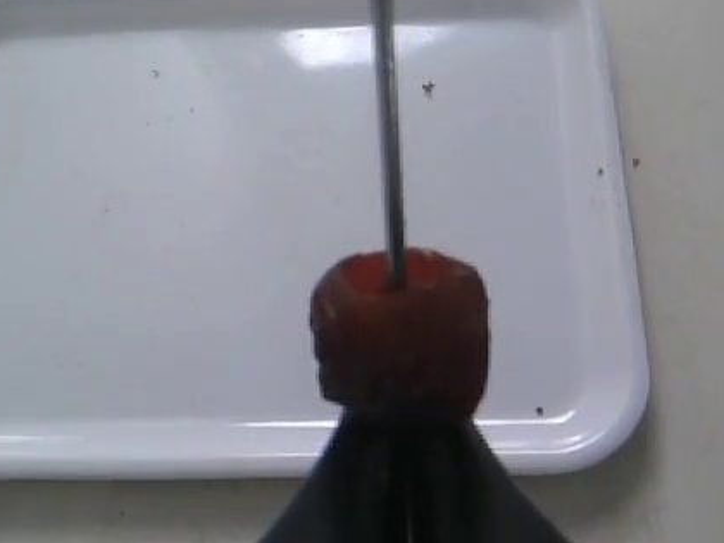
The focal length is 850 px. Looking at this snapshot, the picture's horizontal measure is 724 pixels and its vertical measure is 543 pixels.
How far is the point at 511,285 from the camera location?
0.276m

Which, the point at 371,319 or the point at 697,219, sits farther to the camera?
the point at 697,219

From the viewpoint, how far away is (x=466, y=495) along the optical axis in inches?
3.46

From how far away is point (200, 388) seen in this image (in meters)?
0.275

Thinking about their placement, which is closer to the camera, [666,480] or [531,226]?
[666,480]

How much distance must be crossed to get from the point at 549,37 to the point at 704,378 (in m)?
0.137

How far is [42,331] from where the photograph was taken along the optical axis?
0.289 m

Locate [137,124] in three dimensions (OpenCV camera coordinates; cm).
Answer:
(-8.4, -5.5, 31.9)

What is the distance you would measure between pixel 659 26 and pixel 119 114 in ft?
0.674

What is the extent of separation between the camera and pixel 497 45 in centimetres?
31.5

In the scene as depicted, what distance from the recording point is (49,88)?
33.0 centimetres

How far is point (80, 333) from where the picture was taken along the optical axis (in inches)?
11.30

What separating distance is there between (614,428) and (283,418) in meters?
0.100

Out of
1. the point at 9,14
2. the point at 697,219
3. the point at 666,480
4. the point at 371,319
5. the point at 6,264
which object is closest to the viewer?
the point at 371,319

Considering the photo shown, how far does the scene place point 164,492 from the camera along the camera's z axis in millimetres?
265

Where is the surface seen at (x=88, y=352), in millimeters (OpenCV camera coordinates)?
(-89, 26, 284)

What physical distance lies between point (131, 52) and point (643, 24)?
0.197 m

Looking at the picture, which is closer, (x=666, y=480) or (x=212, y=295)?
(x=666, y=480)

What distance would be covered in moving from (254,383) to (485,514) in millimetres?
195

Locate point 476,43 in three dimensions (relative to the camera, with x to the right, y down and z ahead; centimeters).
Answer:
(4.3, -8.6, 31.7)

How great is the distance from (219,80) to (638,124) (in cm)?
15.6

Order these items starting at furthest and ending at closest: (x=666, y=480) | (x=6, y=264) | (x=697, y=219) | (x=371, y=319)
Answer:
(x=6, y=264) > (x=697, y=219) > (x=666, y=480) > (x=371, y=319)

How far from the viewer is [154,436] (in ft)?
0.876
